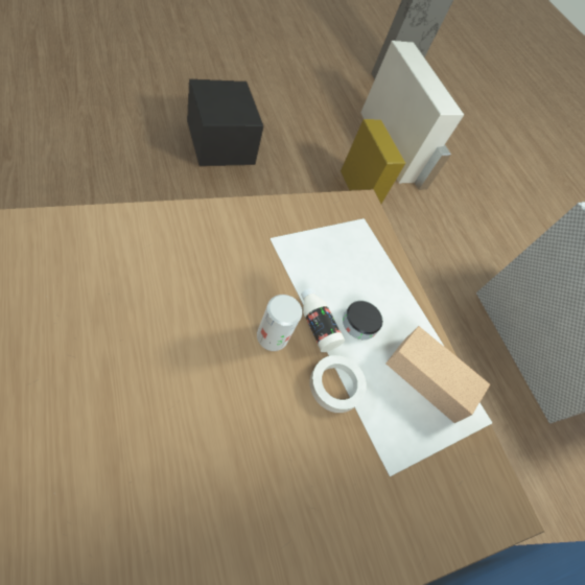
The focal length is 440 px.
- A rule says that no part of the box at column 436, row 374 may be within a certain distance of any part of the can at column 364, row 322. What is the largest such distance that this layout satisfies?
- 5 cm
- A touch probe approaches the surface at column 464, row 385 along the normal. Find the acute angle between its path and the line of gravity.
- 0°
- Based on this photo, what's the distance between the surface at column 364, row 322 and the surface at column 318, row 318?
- 11 cm
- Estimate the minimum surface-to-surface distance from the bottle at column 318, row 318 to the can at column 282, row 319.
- 5 cm
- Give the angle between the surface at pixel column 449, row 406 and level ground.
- 90°
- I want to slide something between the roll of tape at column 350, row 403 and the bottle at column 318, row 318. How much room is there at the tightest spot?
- 2 cm
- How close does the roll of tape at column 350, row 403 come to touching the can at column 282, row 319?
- 8 cm
